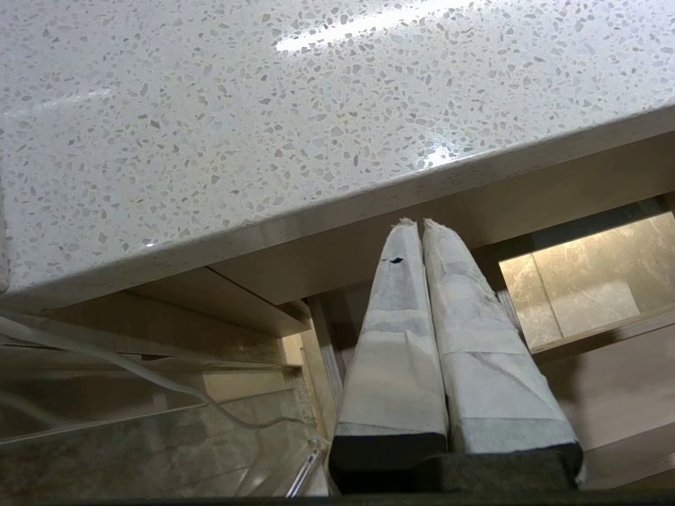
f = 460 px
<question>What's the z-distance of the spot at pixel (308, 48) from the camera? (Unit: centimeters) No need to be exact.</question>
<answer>Estimated at 22 cm.</answer>
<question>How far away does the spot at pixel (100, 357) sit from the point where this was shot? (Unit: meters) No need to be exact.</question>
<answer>Depth: 0.27 m.</answer>
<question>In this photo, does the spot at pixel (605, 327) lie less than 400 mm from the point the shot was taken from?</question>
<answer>No.</answer>
